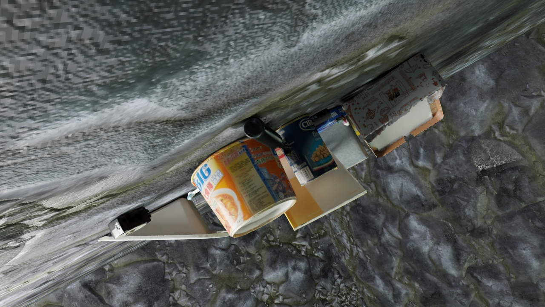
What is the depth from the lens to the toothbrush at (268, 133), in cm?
57.2
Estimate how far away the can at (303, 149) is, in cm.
70.4
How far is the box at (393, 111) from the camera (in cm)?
81.8
